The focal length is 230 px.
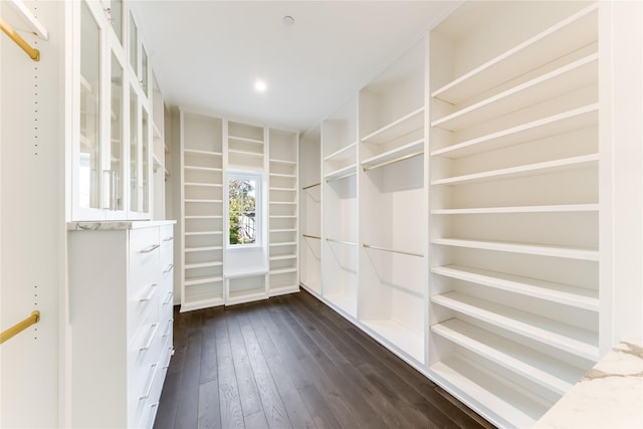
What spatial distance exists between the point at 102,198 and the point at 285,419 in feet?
5.41

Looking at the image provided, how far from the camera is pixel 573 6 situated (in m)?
1.30

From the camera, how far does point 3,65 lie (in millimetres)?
764

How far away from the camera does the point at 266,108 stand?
10.2ft

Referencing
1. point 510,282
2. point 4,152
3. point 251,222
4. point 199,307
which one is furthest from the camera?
point 251,222

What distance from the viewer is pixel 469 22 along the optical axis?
1.72 metres

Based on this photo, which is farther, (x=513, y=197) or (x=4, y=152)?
(x=513, y=197)

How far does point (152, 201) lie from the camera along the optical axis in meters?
2.25

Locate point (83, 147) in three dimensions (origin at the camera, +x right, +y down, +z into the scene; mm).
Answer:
(-1034, -293, 1016)

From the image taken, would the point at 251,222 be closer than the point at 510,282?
No

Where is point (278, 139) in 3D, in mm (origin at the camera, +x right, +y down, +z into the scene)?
(-736, -1300, 4027)

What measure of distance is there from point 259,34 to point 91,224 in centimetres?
182

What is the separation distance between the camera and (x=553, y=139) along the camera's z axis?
1377 millimetres

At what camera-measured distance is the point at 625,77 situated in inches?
37.9

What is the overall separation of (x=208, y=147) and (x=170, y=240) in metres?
2.06

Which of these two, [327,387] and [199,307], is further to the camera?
[199,307]

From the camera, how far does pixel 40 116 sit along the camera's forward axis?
32.7 inches

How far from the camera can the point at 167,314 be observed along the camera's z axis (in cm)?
185

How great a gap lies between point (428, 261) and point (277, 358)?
5.08ft

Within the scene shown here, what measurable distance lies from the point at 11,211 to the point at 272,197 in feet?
10.4

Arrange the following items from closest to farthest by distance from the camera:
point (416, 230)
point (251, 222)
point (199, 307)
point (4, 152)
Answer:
point (4, 152) → point (416, 230) → point (199, 307) → point (251, 222)

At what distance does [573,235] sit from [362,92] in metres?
2.22

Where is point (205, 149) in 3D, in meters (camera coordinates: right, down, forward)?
(-1.72, -0.97, 3.47)
